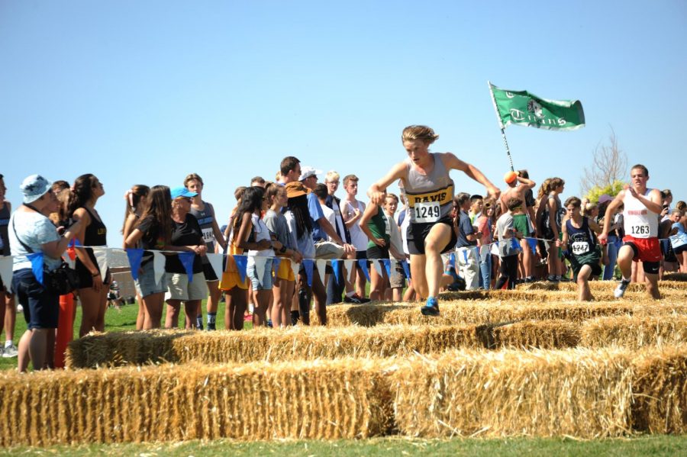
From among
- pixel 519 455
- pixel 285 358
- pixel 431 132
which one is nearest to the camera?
pixel 519 455

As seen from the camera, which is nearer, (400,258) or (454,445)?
(454,445)

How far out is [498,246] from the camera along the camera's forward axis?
15.0 metres

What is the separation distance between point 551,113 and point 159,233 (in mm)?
12677

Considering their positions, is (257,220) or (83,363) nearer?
(83,363)

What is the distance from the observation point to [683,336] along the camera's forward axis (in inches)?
293

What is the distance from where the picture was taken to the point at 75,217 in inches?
315

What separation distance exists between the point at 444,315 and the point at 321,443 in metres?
4.54

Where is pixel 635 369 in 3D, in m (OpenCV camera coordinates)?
(1.92, 0.93, 4.95)

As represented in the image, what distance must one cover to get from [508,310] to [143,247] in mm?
4429

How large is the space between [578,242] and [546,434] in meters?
7.65

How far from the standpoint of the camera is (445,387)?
16.6 ft

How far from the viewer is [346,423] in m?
5.09

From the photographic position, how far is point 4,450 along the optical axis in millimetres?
4984

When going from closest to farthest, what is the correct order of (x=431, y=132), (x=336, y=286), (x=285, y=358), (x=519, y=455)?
(x=519, y=455) → (x=285, y=358) → (x=431, y=132) → (x=336, y=286)

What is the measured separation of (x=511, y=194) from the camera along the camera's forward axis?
15477 mm

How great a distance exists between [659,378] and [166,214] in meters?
5.76

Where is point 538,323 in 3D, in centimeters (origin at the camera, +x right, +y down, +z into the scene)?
(188, 92, 725)

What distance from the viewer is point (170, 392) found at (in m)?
5.23

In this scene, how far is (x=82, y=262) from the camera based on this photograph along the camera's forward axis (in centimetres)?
793

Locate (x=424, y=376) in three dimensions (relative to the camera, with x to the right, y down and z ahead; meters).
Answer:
(0.55, 1.00, 5.08)

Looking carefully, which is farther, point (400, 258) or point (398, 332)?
point (400, 258)

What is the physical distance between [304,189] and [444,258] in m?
5.43
